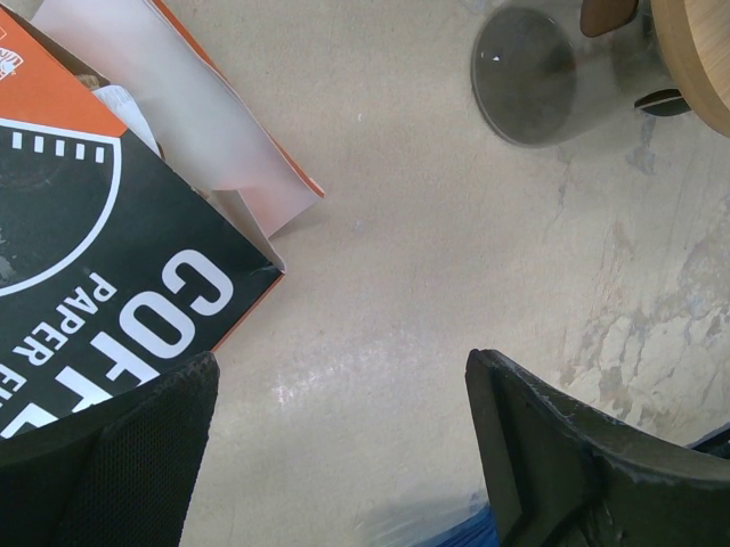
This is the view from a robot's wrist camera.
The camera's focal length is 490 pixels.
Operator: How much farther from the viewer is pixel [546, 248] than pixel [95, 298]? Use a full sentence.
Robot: The additional distance from the camera to pixel [546, 248], beyond pixel [95, 298], is 149 mm.
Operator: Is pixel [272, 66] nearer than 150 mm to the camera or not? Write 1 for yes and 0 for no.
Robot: 0
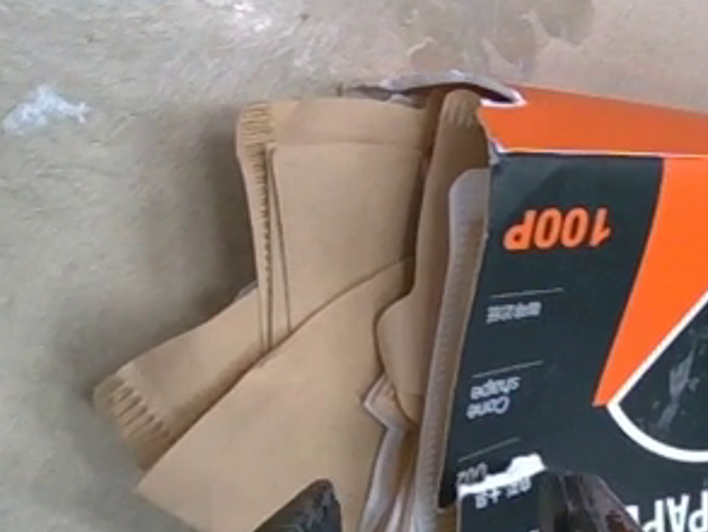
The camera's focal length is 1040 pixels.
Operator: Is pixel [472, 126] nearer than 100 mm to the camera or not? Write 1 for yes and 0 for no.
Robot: 0
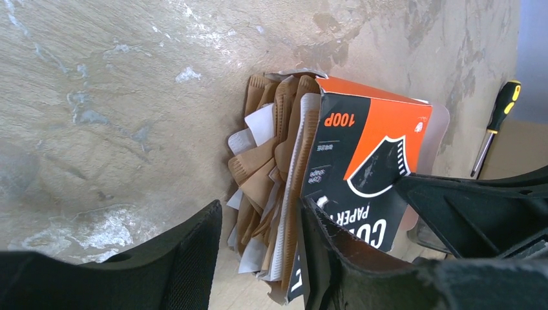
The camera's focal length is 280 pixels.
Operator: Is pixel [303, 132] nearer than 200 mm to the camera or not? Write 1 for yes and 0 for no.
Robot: 1
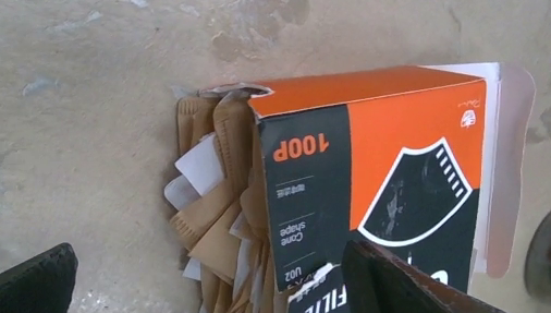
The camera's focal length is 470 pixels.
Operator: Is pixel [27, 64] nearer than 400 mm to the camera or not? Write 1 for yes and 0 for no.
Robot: 1
